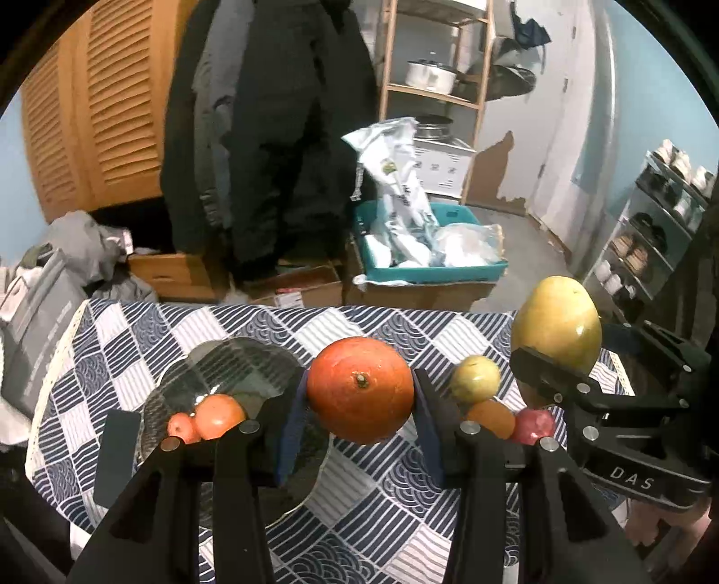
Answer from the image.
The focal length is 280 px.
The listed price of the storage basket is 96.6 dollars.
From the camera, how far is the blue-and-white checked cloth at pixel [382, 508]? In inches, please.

around 9.1 in

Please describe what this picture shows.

Black gripper fingers hold a round orange object above a table covered with a blue-and-white patterned cloth, with fruit on the cloth and in a dark translucent bowl, and with hanging dark clothing, shelving and a shoe rack in the background.

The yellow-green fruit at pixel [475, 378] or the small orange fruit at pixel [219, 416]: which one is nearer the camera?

the small orange fruit

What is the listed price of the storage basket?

96.6 dollars

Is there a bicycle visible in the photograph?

No, there is not.

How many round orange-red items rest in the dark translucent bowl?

Two

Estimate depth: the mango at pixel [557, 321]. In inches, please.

around 4.6 in

